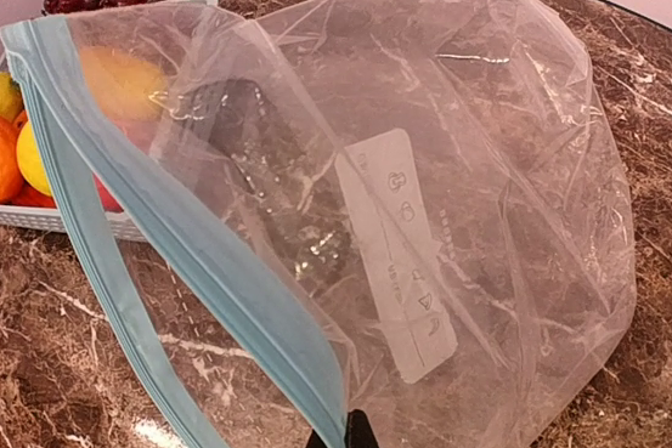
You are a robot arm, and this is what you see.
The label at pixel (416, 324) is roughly 6 cm across.
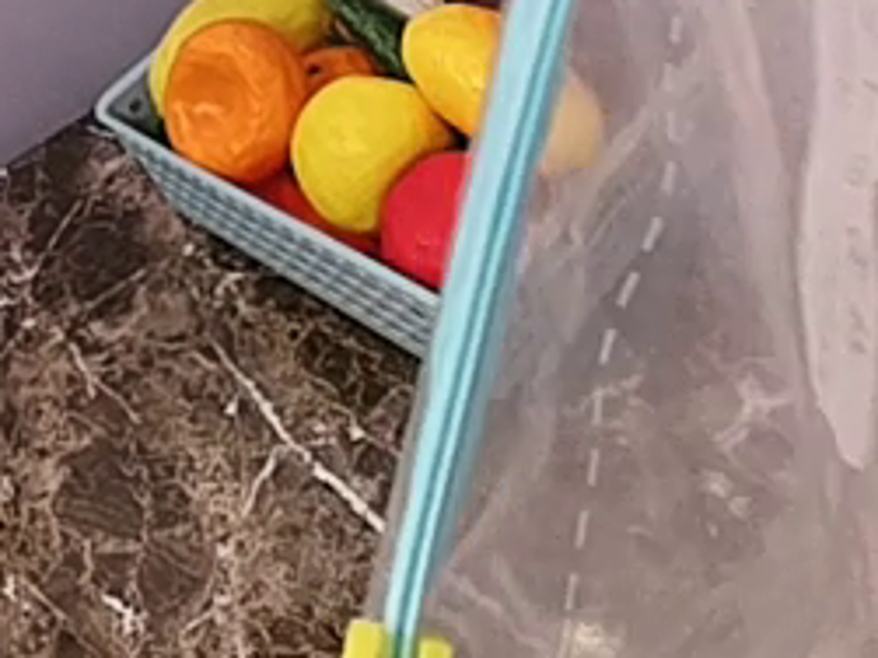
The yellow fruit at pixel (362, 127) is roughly 7 cm across.
